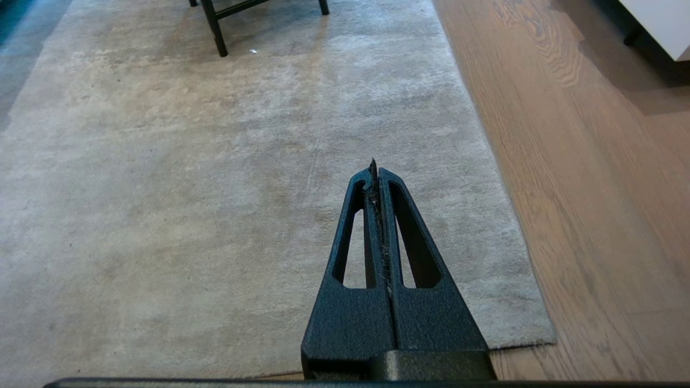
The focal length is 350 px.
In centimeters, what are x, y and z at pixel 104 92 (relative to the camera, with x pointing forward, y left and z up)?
(112.9, 77.9, 34.3)

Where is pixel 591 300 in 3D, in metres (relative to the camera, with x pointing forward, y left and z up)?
(0.678, -0.484, -0.203)

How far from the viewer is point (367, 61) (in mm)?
1091

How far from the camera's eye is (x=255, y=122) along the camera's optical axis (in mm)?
995

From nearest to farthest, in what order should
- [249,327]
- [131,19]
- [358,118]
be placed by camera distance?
[249,327] → [358,118] → [131,19]

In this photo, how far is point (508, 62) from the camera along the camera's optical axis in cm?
104.4

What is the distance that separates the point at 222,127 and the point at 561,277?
0.917m

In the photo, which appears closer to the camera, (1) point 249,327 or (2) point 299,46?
(1) point 249,327

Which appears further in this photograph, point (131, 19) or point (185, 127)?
point (131, 19)

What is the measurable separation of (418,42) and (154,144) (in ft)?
2.818

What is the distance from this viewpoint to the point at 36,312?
761mm

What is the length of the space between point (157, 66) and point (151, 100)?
16.9 centimetres

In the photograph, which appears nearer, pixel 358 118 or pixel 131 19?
pixel 358 118

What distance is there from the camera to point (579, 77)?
3.239 feet

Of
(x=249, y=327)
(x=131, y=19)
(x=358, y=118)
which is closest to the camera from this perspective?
(x=249, y=327)

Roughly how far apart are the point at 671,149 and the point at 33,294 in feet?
5.032

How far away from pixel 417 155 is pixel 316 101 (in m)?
0.342

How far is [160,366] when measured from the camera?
2.237 feet

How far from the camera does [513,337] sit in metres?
0.643

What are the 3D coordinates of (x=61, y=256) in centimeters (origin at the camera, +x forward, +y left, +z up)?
(82.6, 67.4, -14.1)

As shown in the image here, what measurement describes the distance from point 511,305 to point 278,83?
2.845 feet

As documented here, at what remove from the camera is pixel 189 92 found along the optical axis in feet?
3.570

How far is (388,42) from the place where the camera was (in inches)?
44.51
